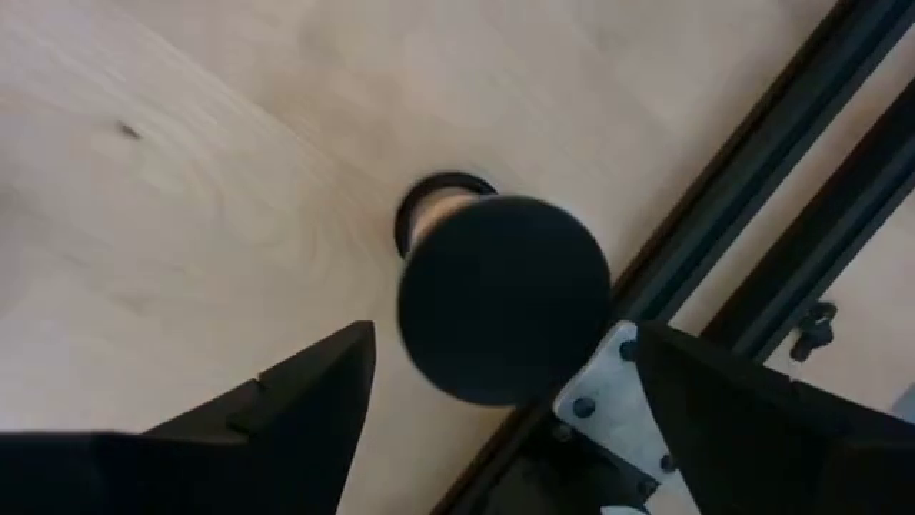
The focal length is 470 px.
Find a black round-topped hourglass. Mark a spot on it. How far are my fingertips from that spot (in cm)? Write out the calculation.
Where the fingertips would meet: at (503, 340), depth ≈ 10.9 cm
Black round-topped hourglass: at (503, 299), depth ≈ 9.7 cm
Forward = object depth - fingertip depth = 9.7 - 10.9 = -1.2 cm
Right of the fingertips ≈ -0.1 cm
Down from the fingertips ≈ -1.1 cm
Straight-line distance = sqrt(forward^2 + right^2 + down^2) = sqrt((-1.2)^2 + (-0.1)^2 + (-1.1)^2) = 1.6 cm
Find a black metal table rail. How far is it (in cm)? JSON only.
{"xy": [744, 188], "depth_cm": 18.6}
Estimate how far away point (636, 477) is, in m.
0.201
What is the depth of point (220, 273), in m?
0.175
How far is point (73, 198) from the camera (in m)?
0.161
